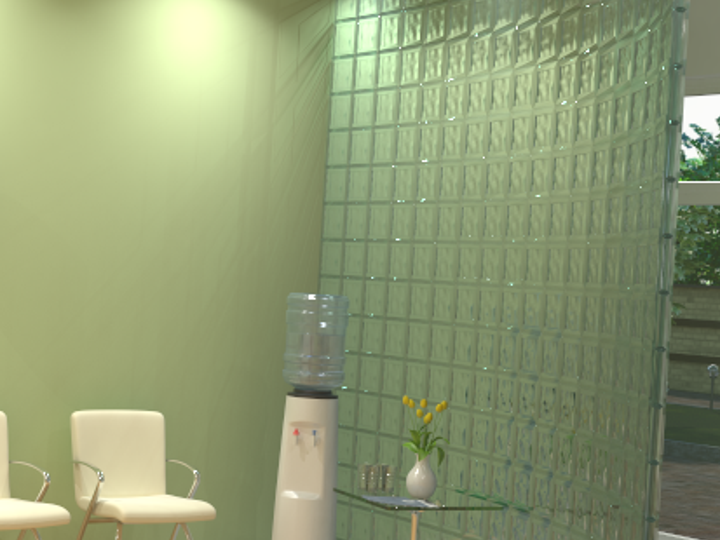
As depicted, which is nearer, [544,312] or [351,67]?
[544,312]

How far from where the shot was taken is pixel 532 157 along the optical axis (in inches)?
275

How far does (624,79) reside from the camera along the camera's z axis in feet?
20.2

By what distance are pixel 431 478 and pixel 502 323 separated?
2.57 ft

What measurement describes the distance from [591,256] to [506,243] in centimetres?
80

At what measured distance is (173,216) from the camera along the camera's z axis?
788 centimetres

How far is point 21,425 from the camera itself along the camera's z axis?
7.36m

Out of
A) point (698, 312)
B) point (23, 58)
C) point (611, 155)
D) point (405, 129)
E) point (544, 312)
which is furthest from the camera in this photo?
point (698, 312)

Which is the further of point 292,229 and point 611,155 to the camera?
point 292,229

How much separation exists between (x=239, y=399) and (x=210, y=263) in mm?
750

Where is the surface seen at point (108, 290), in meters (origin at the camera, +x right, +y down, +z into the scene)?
(-1.25, 0.10, 7.64)

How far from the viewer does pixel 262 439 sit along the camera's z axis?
8285 millimetres

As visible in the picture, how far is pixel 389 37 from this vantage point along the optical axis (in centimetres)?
812

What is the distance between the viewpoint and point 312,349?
7.34 metres

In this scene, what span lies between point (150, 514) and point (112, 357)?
40.8 inches

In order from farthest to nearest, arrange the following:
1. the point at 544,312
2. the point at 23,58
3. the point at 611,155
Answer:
the point at 23,58 > the point at 544,312 > the point at 611,155

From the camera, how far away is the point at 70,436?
24.7 feet

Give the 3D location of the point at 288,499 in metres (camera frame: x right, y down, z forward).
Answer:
(-0.34, 1.09, 7.35)

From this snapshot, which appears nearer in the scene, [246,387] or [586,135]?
[586,135]

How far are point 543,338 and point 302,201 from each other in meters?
2.07

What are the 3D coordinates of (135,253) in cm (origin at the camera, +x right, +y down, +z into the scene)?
(-113, -8, 774)

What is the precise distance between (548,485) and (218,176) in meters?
2.51

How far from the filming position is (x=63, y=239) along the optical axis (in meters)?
7.47
